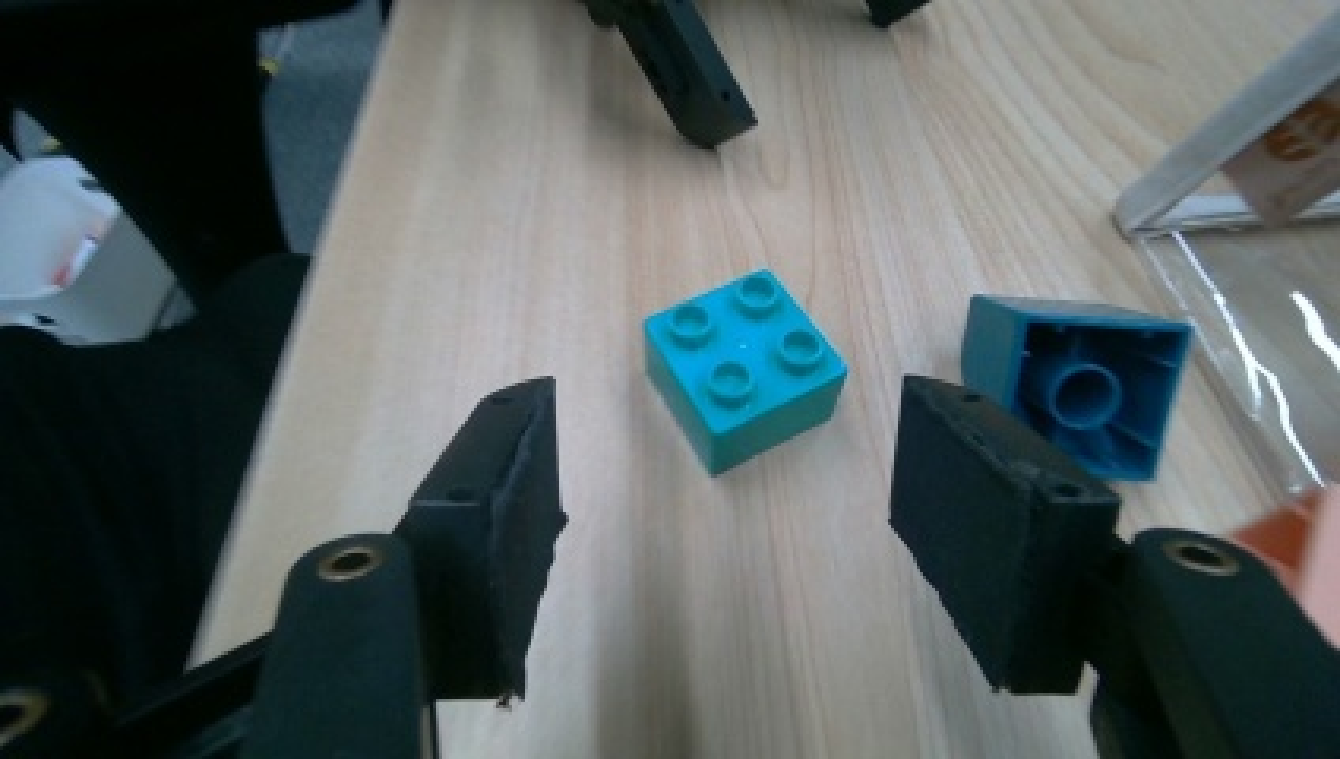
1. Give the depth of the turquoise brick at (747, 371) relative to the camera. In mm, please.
135 mm.
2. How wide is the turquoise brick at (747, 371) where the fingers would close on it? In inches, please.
1.4 in.
